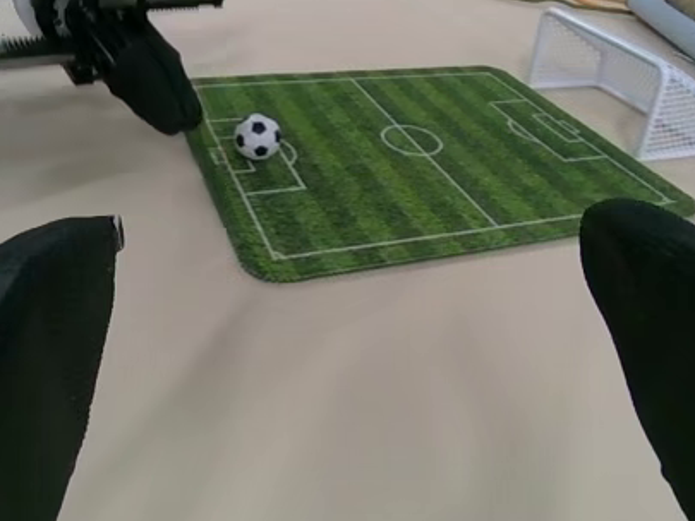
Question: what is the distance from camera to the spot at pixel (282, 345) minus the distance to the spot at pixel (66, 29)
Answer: Depth difference is -78 mm.

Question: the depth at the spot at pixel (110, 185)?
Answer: The depth is 298 mm.

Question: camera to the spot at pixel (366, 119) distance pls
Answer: Estimated at 381 mm.

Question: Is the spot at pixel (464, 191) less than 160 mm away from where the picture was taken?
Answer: No.

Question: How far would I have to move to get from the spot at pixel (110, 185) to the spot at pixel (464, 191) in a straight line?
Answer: My estimate is 164 mm.

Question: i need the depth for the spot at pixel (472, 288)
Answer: Close to 268 mm.

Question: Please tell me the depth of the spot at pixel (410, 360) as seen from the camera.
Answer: 233 mm.

